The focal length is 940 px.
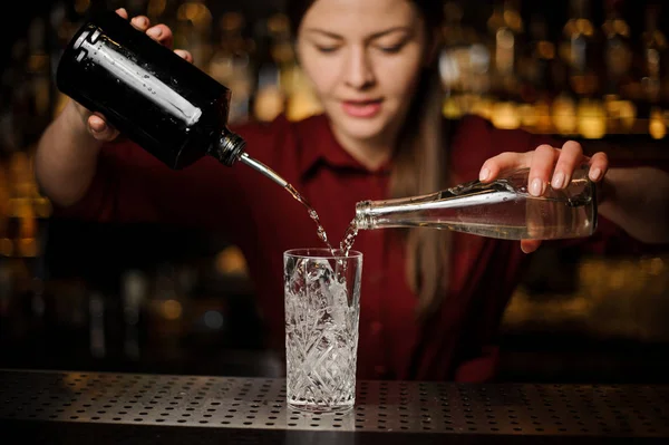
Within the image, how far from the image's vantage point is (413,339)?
1.86 meters

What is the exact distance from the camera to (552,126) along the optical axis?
305 cm

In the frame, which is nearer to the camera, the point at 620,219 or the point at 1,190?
the point at 620,219

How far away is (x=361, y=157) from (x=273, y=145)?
19 centimetres

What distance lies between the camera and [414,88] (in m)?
1.89

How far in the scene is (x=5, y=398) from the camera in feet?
4.13

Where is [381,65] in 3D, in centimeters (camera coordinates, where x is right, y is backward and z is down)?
(9, -182, -30)

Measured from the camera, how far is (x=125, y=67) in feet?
4.19

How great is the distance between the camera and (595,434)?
1.14 m

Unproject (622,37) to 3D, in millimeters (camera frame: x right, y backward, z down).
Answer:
(959, -3137, -616)

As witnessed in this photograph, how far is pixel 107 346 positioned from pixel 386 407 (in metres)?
2.01

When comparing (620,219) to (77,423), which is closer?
(77,423)

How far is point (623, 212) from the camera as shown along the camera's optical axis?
1.71 metres

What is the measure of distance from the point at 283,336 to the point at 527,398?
707mm

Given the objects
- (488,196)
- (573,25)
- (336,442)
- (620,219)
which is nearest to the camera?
(336,442)

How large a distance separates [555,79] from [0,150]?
6.20 ft

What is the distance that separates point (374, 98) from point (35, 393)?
2.81 ft

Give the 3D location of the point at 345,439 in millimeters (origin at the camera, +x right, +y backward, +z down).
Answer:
(12, -1088, 251)

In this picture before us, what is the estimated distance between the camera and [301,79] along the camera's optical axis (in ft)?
10.5

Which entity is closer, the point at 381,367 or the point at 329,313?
the point at 329,313

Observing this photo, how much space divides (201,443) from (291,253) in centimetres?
26

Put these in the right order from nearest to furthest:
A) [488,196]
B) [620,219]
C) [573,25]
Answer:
[488,196], [620,219], [573,25]

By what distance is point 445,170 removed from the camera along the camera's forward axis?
6.38 feet
